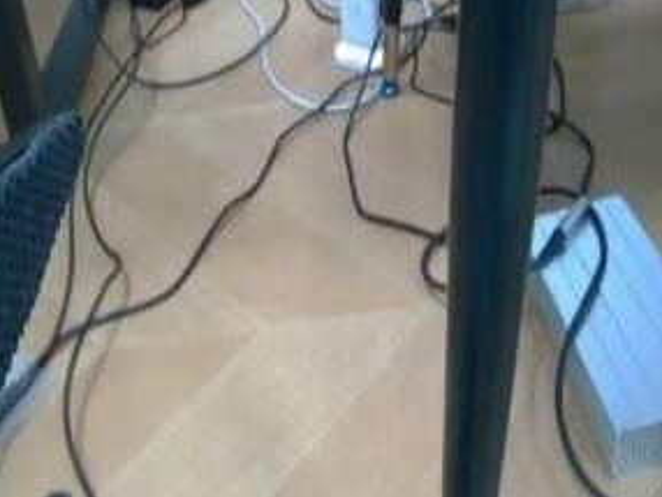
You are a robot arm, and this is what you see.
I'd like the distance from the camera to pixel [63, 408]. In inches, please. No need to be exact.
34 in.

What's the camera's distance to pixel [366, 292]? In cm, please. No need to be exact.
92 cm.

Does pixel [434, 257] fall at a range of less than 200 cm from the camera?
Yes.

